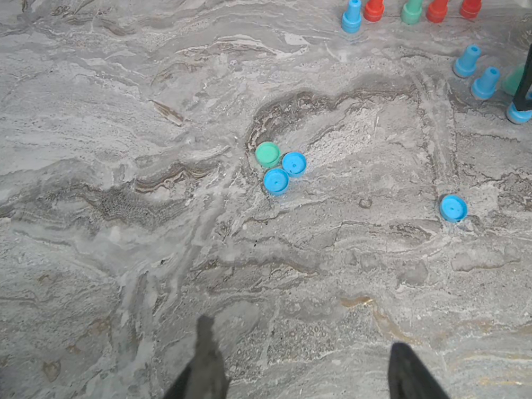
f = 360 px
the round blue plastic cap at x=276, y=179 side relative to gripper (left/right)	left
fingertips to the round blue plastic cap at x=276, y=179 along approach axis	0.260 metres
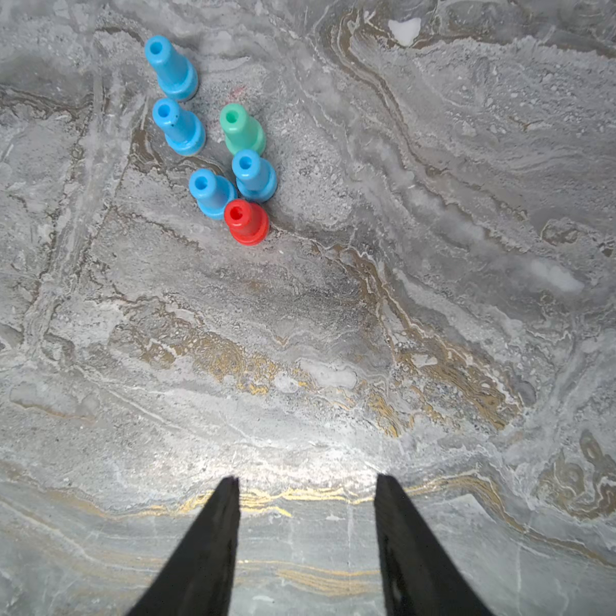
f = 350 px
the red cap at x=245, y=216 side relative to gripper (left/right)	left
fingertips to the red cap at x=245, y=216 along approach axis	0.139 metres
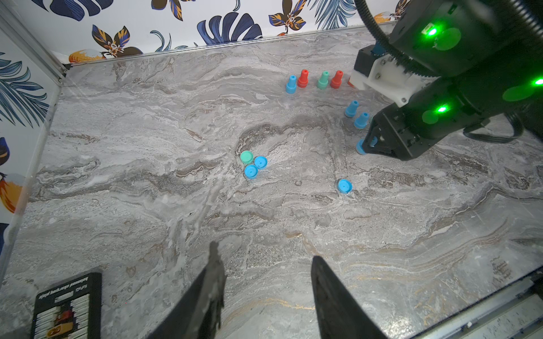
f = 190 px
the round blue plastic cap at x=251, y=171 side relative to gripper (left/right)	left
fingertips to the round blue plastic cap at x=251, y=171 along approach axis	0.260 metres
